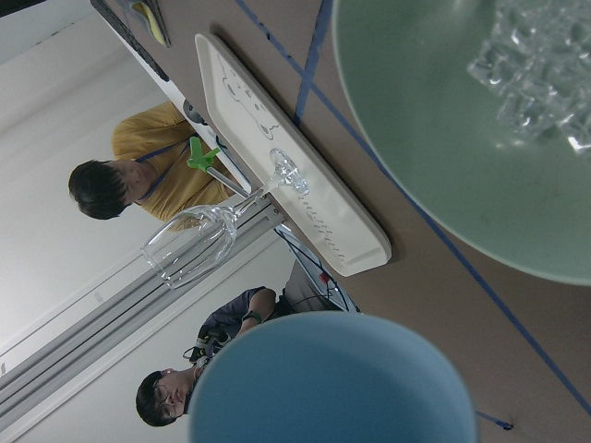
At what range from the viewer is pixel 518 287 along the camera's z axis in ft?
0.95

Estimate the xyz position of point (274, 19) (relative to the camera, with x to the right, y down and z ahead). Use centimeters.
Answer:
(-1.6, -15.4, 32.3)

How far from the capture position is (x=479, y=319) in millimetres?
371

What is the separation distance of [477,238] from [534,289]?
0.12 m

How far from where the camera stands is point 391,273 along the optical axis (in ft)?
1.57

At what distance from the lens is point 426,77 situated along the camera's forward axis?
0.629 feet

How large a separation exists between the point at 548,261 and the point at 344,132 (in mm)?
214

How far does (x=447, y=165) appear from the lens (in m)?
0.20

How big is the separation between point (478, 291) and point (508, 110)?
0.634 ft

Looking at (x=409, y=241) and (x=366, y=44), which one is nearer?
(x=366, y=44)

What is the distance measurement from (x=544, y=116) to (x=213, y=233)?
36.6cm

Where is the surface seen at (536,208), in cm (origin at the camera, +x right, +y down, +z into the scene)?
(10.1, -0.7, 18.0)

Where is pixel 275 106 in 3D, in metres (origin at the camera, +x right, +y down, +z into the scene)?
(-0.020, -0.114, 0.418)

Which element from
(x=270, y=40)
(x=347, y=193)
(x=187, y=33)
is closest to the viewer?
(x=270, y=40)

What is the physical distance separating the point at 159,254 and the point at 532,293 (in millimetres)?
358

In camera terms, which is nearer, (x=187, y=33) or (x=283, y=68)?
(x=283, y=68)

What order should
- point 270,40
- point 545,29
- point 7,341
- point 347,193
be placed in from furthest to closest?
point 7,341 > point 347,193 > point 270,40 > point 545,29

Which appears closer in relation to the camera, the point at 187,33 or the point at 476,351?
the point at 476,351

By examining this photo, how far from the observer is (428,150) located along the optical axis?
0.657ft

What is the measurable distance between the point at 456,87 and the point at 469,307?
0.785 ft

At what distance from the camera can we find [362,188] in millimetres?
395

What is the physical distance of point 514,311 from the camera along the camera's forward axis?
1.030ft

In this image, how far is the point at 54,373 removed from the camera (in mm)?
619
